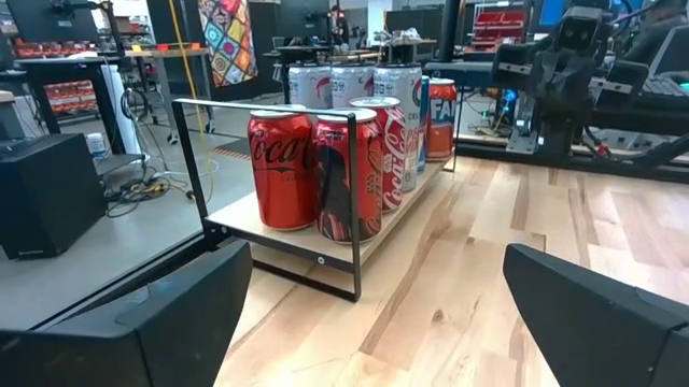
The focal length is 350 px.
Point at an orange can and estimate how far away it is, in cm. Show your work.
Position in the image: (441, 89)
Endpoints: (439, 161), (443, 79)
Span in pixels = √((443 − 439)² + (161 − 79)²) = 82 px
Real span ≈ 12.4 cm
Depth = focal length × real span / span in pixels = 350 × 12.4 / 82 = 52.9 cm
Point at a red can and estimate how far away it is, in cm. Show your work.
Position in the image: (281, 130)
Endpoints: (279, 111), (285, 230)
Span in pixels = √((285 − 279)² + (230 − 111)²) = 119 px
Real span ≈ 11.8 cm
Depth = focal length × real span / span in pixels = 350 × 11.8 / 119 = 34.7 cm
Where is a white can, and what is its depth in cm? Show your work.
Position in the image: (350, 75)
Endpoints: (332, 85), (373, 85)
Span in pixels = 373 − 332 = 41 px
Real span ≈ 5.0 cm
Depth = focal length × real span / span in pixels = 350 × 5.0 / 41 = 42.7 cm
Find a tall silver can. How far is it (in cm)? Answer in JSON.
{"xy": [395, 76], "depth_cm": 39.3}
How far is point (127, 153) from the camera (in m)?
3.129
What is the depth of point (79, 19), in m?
2.607
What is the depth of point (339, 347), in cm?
28.5
